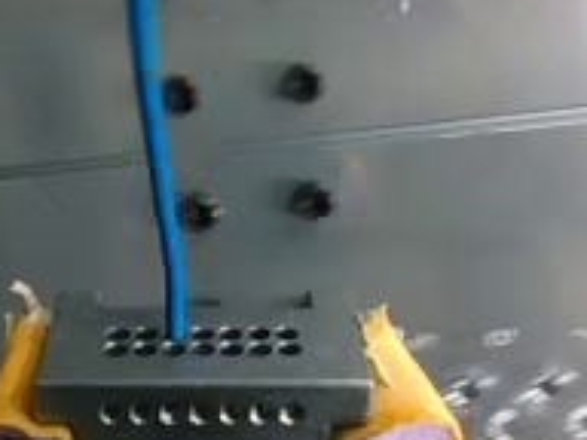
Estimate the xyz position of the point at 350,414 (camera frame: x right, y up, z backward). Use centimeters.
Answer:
(0.7, -2.5, -12.2)

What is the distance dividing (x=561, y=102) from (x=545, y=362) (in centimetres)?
6.6

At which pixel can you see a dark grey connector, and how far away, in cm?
[203,362], 12.3 cm

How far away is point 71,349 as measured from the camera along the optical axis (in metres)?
0.125

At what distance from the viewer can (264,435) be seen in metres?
0.122

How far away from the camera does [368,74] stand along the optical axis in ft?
0.749

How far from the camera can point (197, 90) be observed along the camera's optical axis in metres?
0.229

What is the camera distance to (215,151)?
0.233 meters

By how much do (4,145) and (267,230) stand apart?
2.83 inches

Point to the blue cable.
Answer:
[157, 132]

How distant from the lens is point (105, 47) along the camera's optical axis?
0.227 meters

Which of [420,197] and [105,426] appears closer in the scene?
[105,426]

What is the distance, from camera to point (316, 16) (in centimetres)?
22.5

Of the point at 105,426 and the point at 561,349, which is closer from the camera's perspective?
the point at 105,426

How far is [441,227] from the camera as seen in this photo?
23.7 centimetres

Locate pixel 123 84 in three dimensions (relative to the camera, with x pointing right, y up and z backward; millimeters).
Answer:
(-43, 34, -229)

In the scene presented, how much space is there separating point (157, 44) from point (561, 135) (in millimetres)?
101
